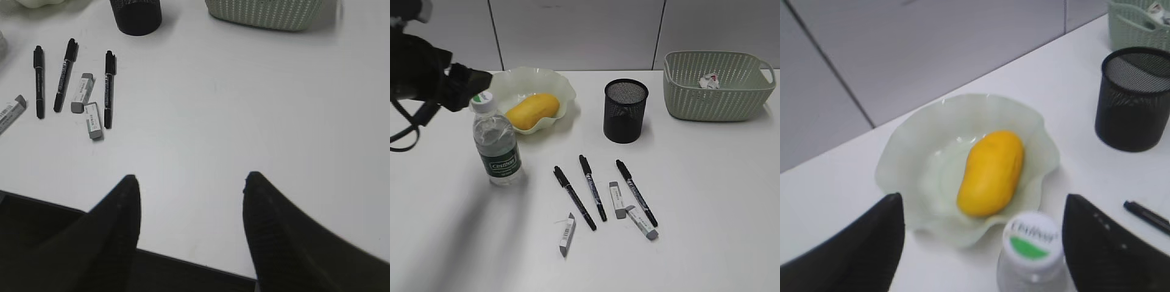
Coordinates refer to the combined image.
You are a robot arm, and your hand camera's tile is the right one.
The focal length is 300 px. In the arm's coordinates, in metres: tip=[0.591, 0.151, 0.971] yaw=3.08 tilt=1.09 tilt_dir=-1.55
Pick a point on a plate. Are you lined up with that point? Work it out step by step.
Plate: at (902, 157)
Spot straight below the gripper: (1001, 281)
Gap right in the image ≈ -0.126 m
Gap up in the image ≈ 0.176 m
Image right, in the arm's axes = (cos(yaw), sin(yaw)) = (cos(3.08), sin(3.08)) = (-0.998, 0.062)
Image up, in the arm's axes = (-sin(yaw), cos(yaw)) = (-0.062, -0.998)
Move = gap right · image right + gap up · image up = -0.126 · (-0.998, 0.062) + 0.176 · (-0.062, -0.998) = (0.115, -0.183) m
Target = tip + move = (0.591, 0.151) + (0.115, -0.183) = (0.706, -0.032) m
Distance to move = √(0.115² + (-0.183)²) = 0.216 m
Lined up (within 0.02 m)? 0.216 ≥ 0.02, so no
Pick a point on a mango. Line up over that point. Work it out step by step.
Mango: at (990, 173)
Spot straight below the gripper: (1001, 281)
Gap right in the image ≈ -0.013 m
Gap up in the image ≈ 0.127 m
Image right, in the arm's axes = (cos(yaw), sin(yaw)) = (cos(3.08), sin(3.08)) = (-0.998, 0.062)
Image up, in the arm's axes = (-sin(yaw), cos(yaw)) = (-0.062, -0.998)
Move = gap right · image right + gap up · image up = -0.013 · (-0.998, 0.062) + 0.127 · (-0.062, -0.998) = (0.005, -0.128) m
Target = tip + move = (0.591, 0.151) + (0.005, -0.128) = (0.596, 0.023) m
Distance to move = √(0.005² + (-0.128)²) = 0.128 m
Already lined up (within 0.02 m)? 0.128 ≥ 0.02, so no
